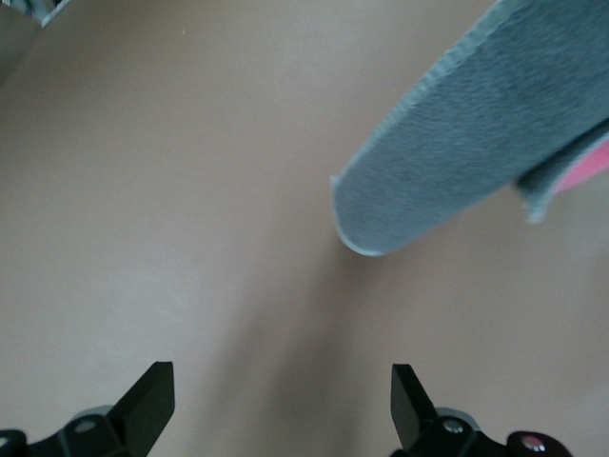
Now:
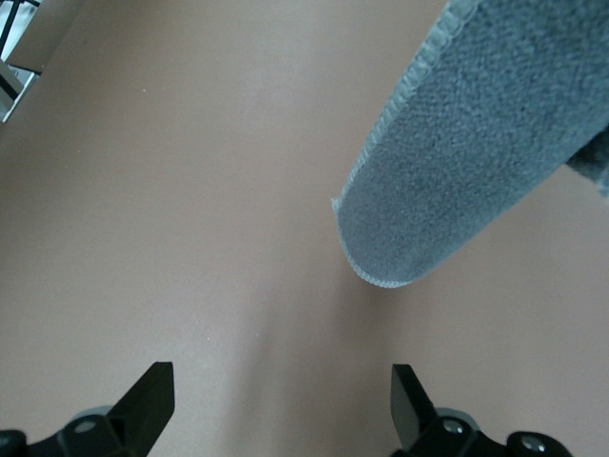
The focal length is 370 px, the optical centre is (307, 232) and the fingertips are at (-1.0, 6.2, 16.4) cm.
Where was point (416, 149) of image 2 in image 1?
[407, 148]
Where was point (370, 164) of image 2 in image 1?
[370, 153]
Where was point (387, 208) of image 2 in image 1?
[377, 190]
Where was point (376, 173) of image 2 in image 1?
[373, 161]
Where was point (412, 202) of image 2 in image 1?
[397, 188]
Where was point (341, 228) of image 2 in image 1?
[336, 201]
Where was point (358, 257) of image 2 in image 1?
[345, 227]
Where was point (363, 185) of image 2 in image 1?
[361, 168]
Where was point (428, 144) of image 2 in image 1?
[416, 147]
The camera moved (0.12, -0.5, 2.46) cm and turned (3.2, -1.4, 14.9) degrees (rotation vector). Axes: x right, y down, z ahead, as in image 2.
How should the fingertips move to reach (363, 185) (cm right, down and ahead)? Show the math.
Same point in image 1: (361, 168)
Lens distortion: small
Without the rotation = (361, 168) rotated by (-3.2, 1.4, -14.9) degrees = (354, 176)
Shift in x = 354 - 363 = -9 px, too small to triangulate
Estimated depth ≈ 18.3 cm
Right of the camera = (x - centre x) × depth / focal length = (363 - 307) × 18.3 / 370 = 2.8 cm
Down from the camera = (y - centre y) × depth / focal length = (185 - 232) × 18.3 / 370 = -2.3 cm
Offset = (right, down, depth) - fingertips = (2.8, -2.3, 18.3) - (-1.0, 6.2, 16.4) = (3.8, -8.5, 1.9) cm
Would the fingertips close on that exact spot? no
